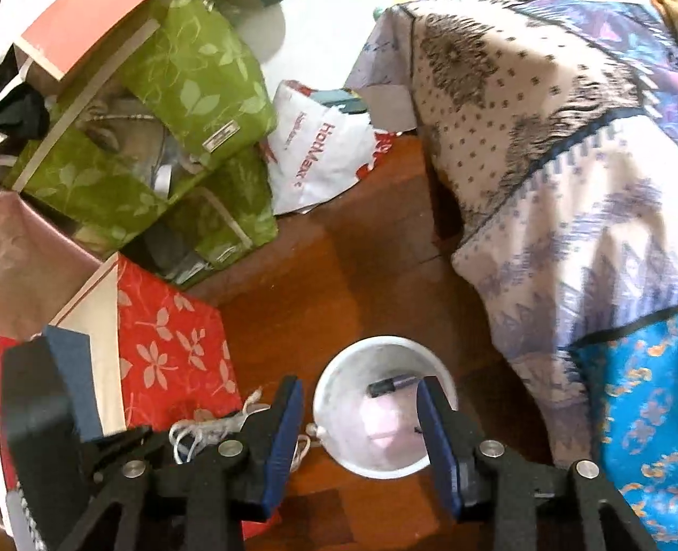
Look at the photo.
Along the viewing axis, the spot at pixel <312, 257> lies beyond the small dark stick near <393, 383> by 21.3 centimeters.
The segment joining the small dark stick near <393, 383> and the small white bin near <385, 417> has a length of 6.1 centimeters.
Measured from the camera, the closer of the spot at pixel <374, 100> and the spot at pixel <427, 470> is the spot at pixel <374, 100>.
The small white bin near <385, 417> is at a depth of 52.5 centimeters.
From the viewpoint of this photo, the spot at pixel <599, 256> is 14.6 centimeters away.
